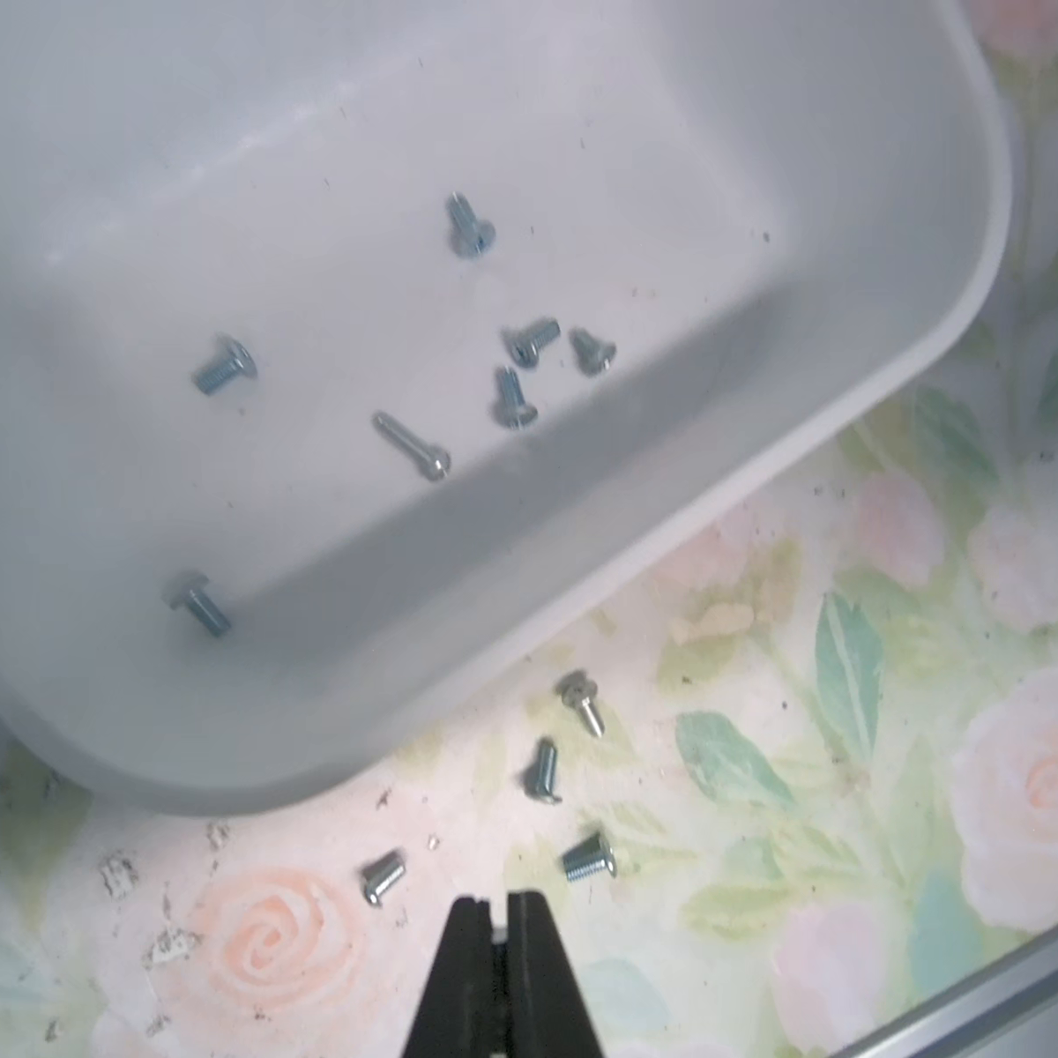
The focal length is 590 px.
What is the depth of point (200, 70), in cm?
15.1
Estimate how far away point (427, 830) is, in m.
0.181
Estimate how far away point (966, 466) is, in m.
0.209
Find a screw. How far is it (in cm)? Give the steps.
Location: (428, 453)
Edge pixels: (384, 413), (446, 474)
Span in pixels = sqrt((446 - 384)^2 + (474 - 413)^2) = 87 px
True span ≈ 2.5 cm
Distance from the camera = focal length * true span / span in pixels = 590 * 2.5 / 87 = 17.0 cm
